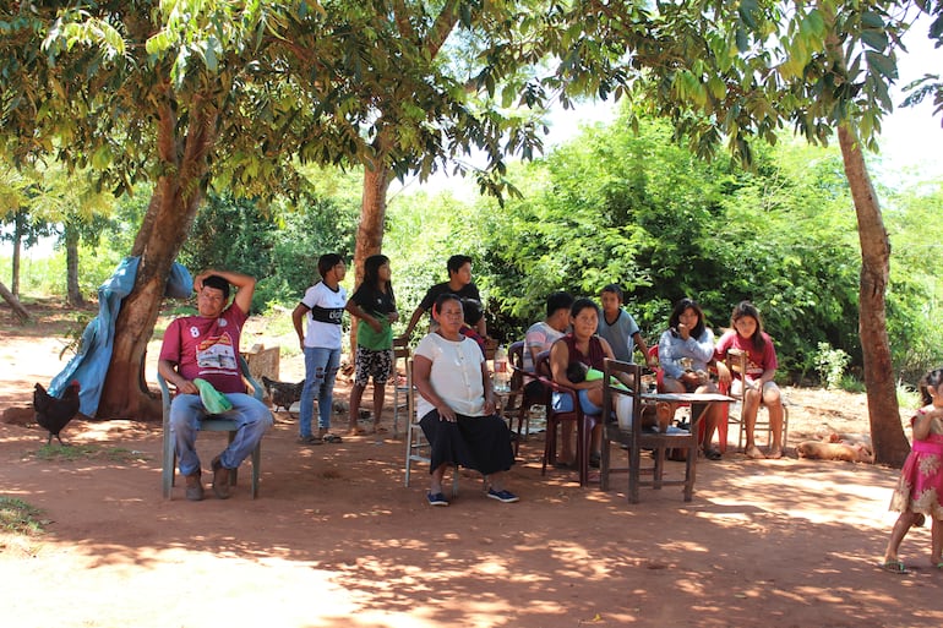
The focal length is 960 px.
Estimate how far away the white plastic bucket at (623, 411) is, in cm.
657.0
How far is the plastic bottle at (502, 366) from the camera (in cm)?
748.8
